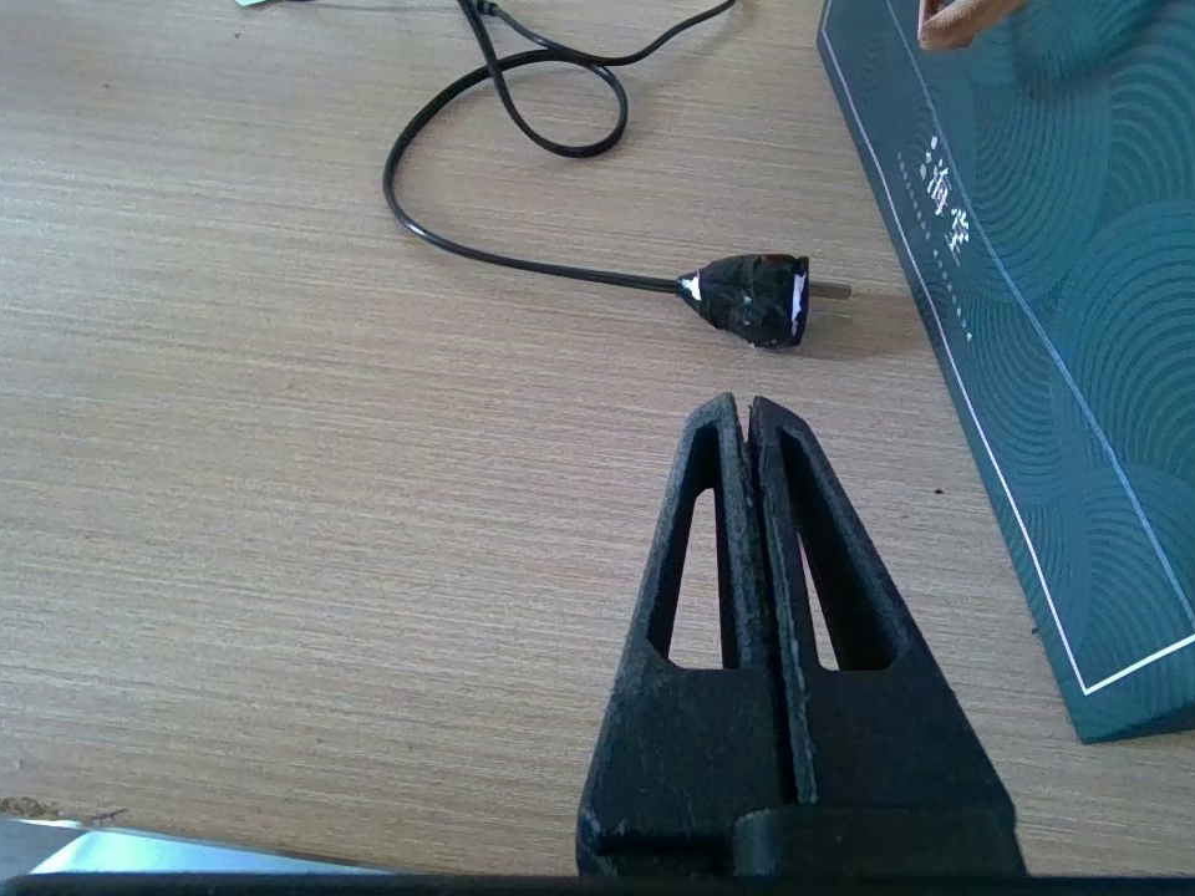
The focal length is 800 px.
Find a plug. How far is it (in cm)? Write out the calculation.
Location: (748, 294)
Edge pixels: (764, 254), (764, 346)
Size in pixels = 346 − 254 = 92 px
Actual size ≈ 3.1 cm
Depth = focal length × actual size ÷ size in pixels = 800 × 3.1 ÷ 92 = 27.0 cm
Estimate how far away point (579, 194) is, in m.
0.32
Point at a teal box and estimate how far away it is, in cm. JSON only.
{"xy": [1168, 172], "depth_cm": 16.9}
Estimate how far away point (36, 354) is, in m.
0.27
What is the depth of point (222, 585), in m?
0.23
